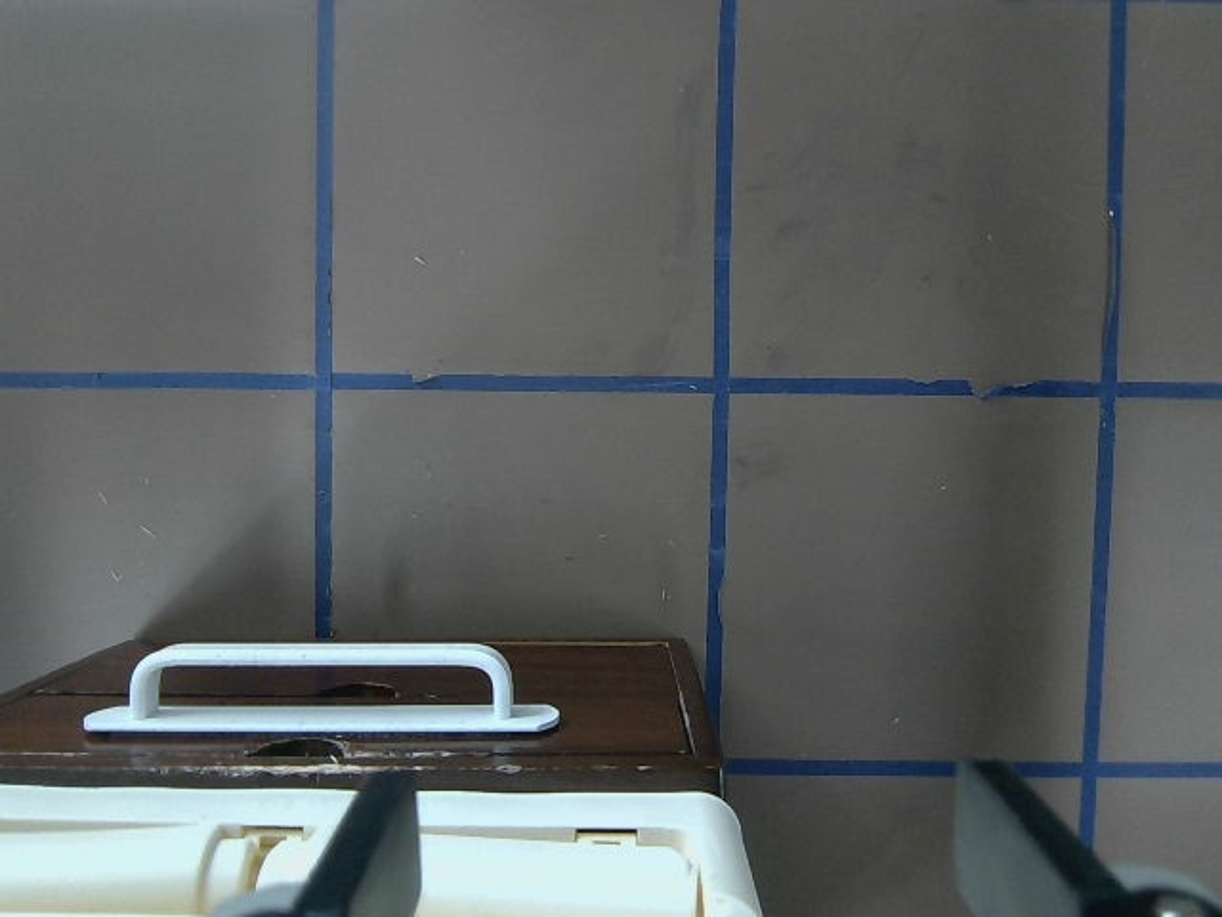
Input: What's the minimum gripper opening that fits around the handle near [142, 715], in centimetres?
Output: I'd put it at 3.7 centimetres.
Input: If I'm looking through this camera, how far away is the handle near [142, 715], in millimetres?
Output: Roughly 382 millimetres from the viewpoint.
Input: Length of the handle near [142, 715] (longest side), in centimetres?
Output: Around 16.6 centimetres long.
